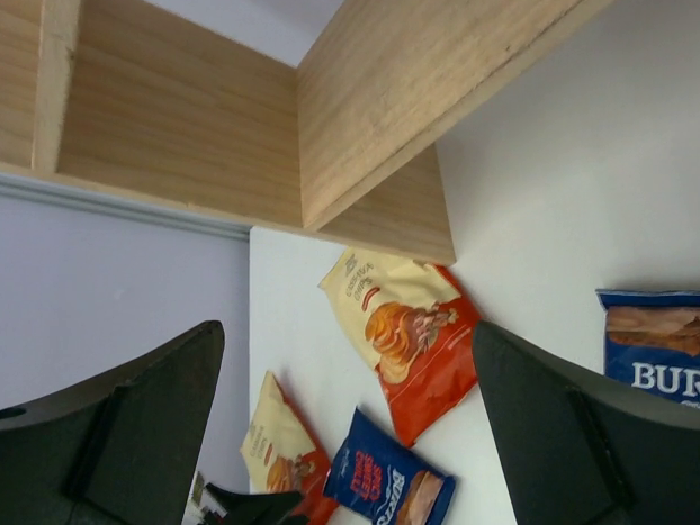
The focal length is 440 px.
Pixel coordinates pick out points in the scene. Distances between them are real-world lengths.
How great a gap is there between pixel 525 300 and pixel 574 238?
0.257 ft

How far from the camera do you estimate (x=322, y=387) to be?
2.406 ft

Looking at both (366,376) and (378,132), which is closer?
(378,132)

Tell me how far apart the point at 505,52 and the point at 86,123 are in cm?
29.8

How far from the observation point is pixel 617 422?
67 mm

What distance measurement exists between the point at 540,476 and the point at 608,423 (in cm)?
3.3

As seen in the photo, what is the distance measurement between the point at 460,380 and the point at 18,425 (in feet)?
1.495

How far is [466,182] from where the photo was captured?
1.787ft

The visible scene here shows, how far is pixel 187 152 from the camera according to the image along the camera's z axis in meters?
0.373

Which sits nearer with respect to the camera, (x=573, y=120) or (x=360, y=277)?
(x=573, y=120)

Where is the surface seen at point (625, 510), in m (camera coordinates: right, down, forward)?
(0.043, 0.039, 0.067)

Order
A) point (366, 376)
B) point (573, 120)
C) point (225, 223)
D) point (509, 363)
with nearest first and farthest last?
1. point (509, 363)
2. point (573, 120)
3. point (366, 376)
4. point (225, 223)

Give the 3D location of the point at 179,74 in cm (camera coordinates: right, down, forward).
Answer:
(-15.3, -16.8, 39.4)

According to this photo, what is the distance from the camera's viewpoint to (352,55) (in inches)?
15.37

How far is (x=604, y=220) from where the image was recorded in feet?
1.309

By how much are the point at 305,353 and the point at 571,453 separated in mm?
736

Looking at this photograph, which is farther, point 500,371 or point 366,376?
point 366,376

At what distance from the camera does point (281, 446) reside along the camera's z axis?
722 millimetres

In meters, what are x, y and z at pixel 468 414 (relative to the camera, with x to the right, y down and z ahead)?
(0.132, 0.169, 0.487)

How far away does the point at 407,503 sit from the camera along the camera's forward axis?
502mm

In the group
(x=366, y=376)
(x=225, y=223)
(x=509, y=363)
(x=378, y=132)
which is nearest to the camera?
(x=509, y=363)

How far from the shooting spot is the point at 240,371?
40.07 inches

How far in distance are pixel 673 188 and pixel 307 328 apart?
1.934 feet
